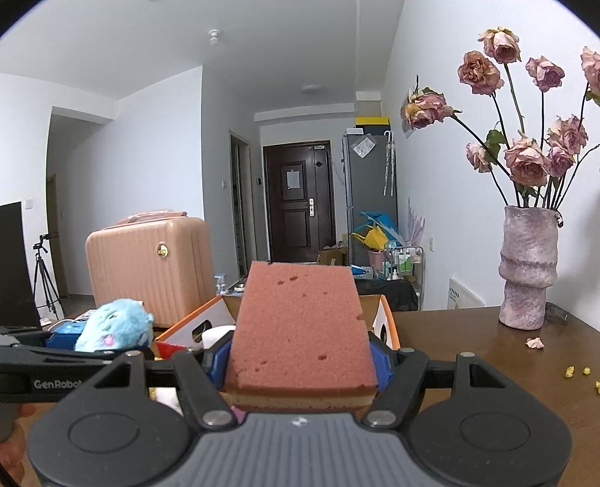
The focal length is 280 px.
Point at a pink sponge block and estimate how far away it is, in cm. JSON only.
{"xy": [300, 352], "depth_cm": 11.8}
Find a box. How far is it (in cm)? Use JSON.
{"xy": [221, 310], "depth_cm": 54.4}
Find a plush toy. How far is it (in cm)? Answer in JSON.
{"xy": [119, 325], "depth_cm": 16.7}
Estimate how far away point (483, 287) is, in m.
1.000
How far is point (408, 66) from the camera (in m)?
1.610
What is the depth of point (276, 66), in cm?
259.9
